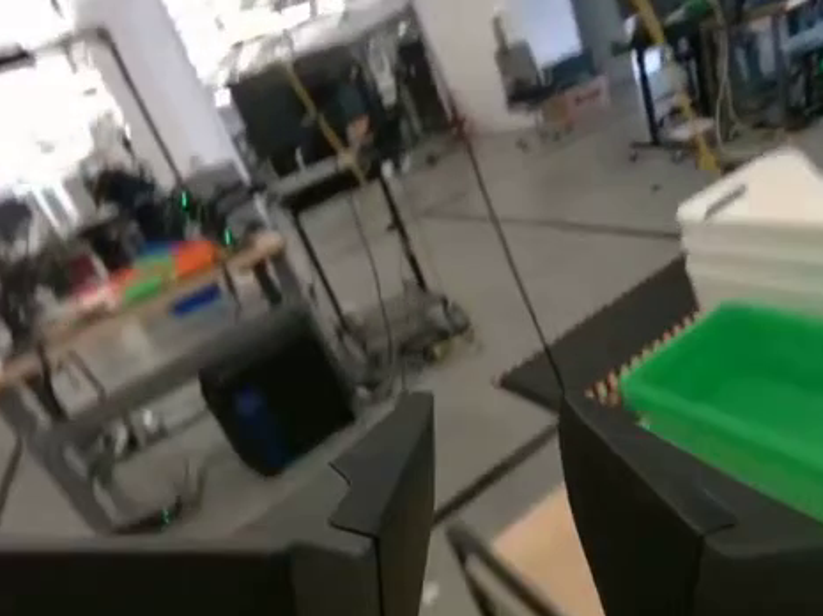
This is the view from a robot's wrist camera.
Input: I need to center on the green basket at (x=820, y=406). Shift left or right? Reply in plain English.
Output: To line up with the green basket at (x=820, y=406), the gripper must shift right.
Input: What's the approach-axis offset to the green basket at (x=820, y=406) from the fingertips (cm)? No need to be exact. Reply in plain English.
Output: The axial distance from the jaws to the green basket at (x=820, y=406) is 23 cm.
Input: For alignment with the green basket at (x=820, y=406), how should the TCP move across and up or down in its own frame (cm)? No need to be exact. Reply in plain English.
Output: The sideways and vertical offset from the gripper's axis to the green basket at (x=820, y=406) is 23 cm right and 12 cm down.
